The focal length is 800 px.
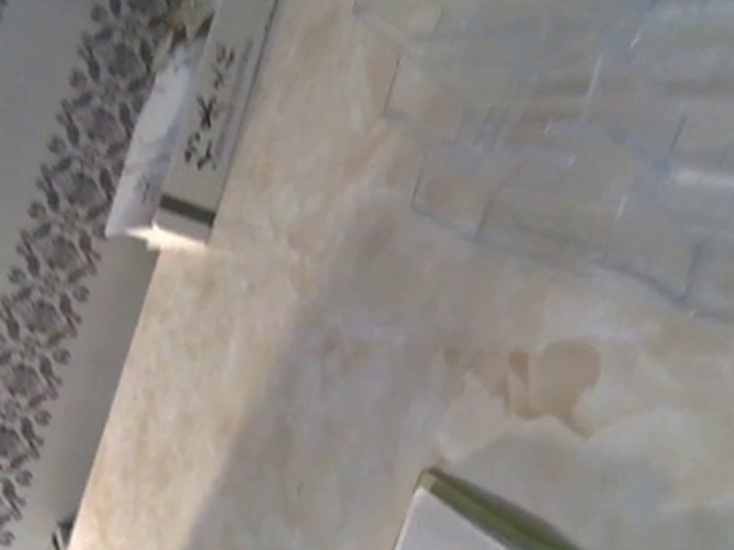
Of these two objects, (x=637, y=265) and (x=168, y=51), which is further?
(x=168, y=51)

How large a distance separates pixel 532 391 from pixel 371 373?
0.329 feet

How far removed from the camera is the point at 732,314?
19.0 cm

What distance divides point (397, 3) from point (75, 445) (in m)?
0.519

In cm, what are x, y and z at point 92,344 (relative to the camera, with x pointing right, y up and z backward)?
(-25.2, -6.5, -73.1)

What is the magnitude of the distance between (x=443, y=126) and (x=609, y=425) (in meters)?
0.165

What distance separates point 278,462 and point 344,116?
0.184 metres

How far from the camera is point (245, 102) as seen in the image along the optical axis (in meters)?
0.589

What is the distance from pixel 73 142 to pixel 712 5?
0.601m

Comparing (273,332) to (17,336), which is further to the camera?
(17,336)

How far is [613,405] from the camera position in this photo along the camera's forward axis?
213 mm

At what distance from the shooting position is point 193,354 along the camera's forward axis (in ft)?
1.757

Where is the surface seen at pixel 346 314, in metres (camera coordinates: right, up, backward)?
(-0.009, -0.018, -0.362)

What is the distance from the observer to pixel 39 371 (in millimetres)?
712

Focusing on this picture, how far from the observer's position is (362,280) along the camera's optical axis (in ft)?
1.175

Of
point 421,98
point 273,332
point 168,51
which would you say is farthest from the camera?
point 168,51

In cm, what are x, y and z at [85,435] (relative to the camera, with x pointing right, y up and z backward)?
(-26.2, -15.0, -73.4)

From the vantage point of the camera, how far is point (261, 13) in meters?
0.593

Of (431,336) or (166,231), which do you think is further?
(166,231)

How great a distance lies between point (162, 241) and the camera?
620 millimetres

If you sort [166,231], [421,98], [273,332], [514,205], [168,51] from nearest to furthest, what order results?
[514,205] < [421,98] < [273,332] < [166,231] < [168,51]

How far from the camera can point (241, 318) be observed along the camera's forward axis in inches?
18.70

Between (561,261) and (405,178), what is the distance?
0.390ft
